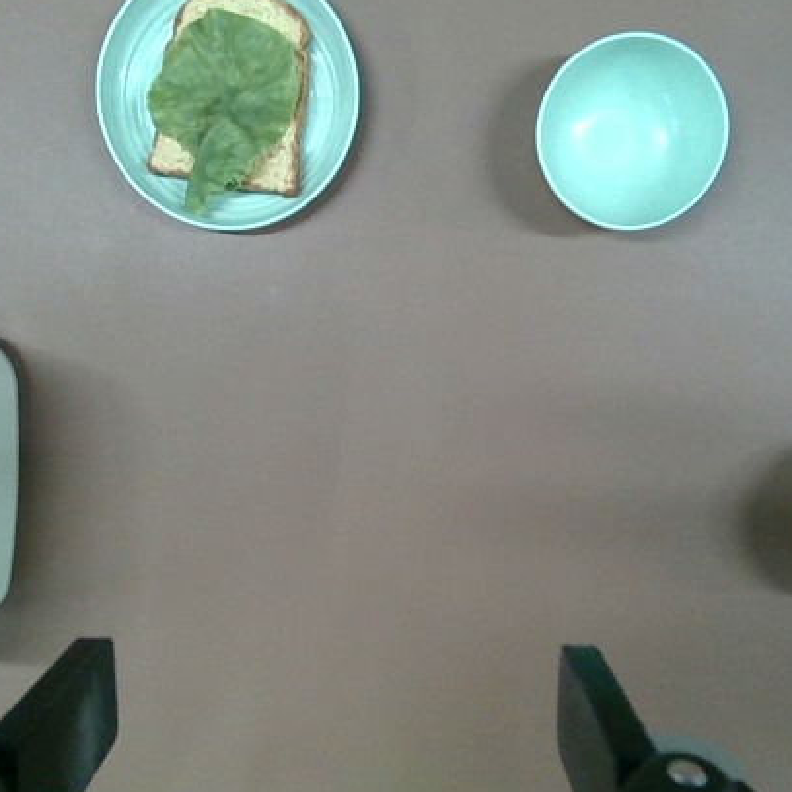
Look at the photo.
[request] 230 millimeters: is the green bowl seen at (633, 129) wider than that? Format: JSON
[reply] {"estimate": false}
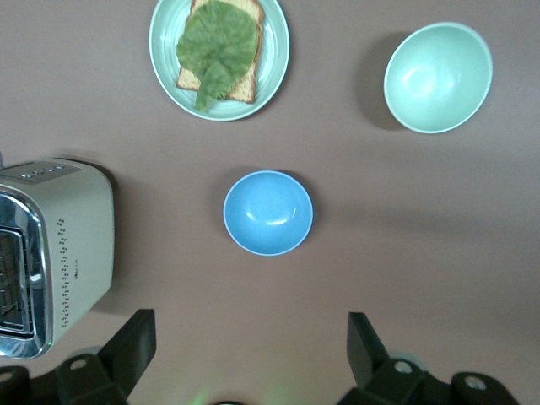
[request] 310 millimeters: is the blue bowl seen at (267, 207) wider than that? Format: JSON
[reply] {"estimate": false}
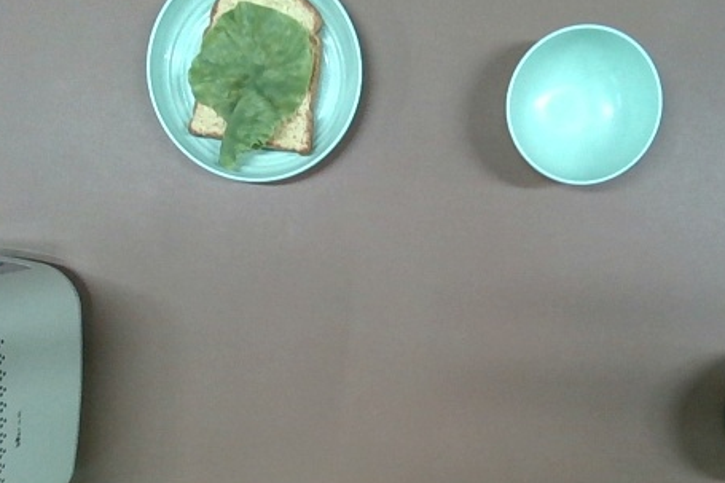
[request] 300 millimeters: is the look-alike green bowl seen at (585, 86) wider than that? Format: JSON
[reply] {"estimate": false}
